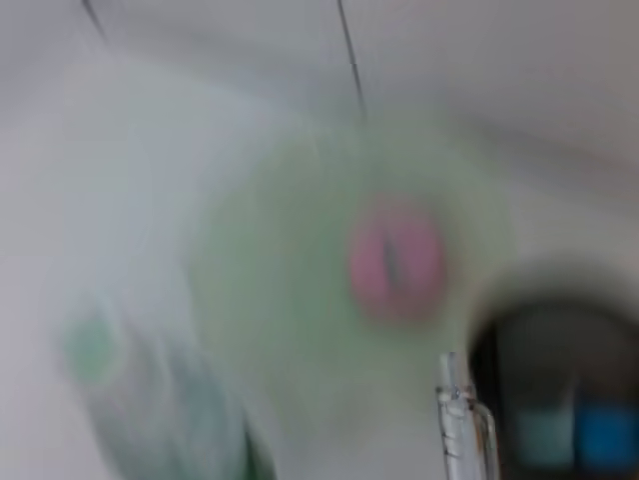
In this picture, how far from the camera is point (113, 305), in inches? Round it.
Roughly 21 in from the viewpoint.
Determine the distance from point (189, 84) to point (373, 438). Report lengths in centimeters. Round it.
Straight line: 47 cm.
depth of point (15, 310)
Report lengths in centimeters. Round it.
It's 55 cm away.
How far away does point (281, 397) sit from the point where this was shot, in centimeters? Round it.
Point (281, 397) sits about 42 cm away.
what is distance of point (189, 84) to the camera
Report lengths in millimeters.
That's 692 mm.
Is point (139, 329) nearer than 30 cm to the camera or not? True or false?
False.
